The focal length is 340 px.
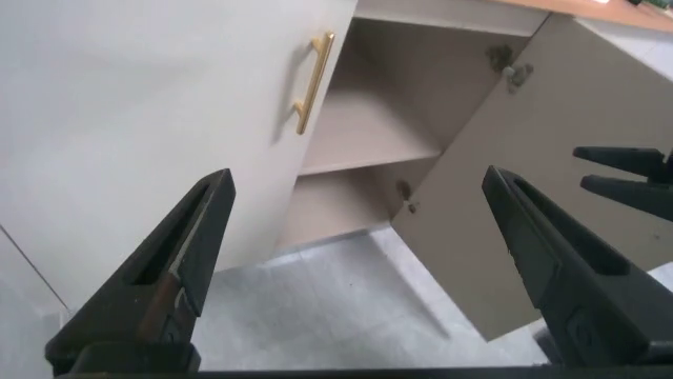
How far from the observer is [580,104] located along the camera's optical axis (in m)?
0.551

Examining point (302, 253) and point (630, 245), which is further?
point (302, 253)

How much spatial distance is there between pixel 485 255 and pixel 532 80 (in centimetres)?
38.3

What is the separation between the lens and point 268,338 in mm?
842

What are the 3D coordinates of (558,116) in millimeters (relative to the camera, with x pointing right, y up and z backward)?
(381, 136, -581)

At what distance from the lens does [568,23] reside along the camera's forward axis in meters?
0.544

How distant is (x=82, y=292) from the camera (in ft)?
2.091

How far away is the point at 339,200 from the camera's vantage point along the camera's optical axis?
948 millimetres

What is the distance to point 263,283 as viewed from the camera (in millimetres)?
921

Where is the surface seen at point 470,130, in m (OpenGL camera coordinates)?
(0.293, 0.143, -0.745)

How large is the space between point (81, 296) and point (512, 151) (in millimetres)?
871

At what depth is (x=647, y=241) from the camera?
1.731ft

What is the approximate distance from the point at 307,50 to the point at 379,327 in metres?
0.772

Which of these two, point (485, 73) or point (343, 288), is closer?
point (485, 73)

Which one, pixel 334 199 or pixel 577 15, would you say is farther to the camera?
pixel 334 199

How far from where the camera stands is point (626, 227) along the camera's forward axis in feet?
1.781

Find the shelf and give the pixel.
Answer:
[362, 142]

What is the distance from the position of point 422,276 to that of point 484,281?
12.51 inches
